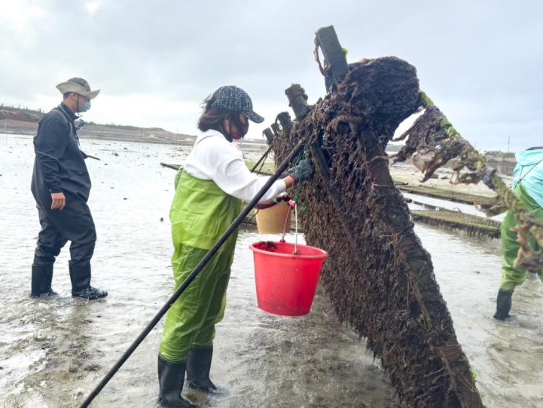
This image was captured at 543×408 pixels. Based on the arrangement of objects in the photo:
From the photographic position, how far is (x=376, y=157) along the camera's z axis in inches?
105

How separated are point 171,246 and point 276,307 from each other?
433 centimetres

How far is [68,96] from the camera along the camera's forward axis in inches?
193

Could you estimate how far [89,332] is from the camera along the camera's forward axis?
4121 millimetres

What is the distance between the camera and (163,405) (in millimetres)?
3114

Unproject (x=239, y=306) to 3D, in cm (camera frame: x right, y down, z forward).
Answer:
(-36, 113, 526)

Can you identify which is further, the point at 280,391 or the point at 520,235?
the point at 280,391

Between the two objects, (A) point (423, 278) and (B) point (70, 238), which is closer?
(A) point (423, 278)

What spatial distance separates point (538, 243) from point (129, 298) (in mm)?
4203

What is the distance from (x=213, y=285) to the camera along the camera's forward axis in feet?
10.1

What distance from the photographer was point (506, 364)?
4.44 m

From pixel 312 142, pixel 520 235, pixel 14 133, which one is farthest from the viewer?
pixel 14 133

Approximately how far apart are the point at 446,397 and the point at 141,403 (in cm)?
188

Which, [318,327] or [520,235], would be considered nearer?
[520,235]

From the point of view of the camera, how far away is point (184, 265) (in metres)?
3.05

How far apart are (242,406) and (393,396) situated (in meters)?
1.07

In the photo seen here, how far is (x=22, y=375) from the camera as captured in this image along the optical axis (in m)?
3.30

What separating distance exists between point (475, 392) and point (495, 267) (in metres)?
6.16

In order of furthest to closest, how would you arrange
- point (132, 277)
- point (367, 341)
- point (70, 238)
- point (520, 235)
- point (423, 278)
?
1. point (132, 277)
2. point (70, 238)
3. point (367, 341)
4. point (423, 278)
5. point (520, 235)

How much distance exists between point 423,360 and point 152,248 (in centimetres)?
543

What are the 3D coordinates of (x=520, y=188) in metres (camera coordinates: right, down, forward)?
(2.75, -0.17, 5.48)

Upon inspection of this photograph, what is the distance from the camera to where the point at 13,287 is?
4973 millimetres

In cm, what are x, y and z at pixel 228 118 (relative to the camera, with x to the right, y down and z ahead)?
(-29, -57, 314)
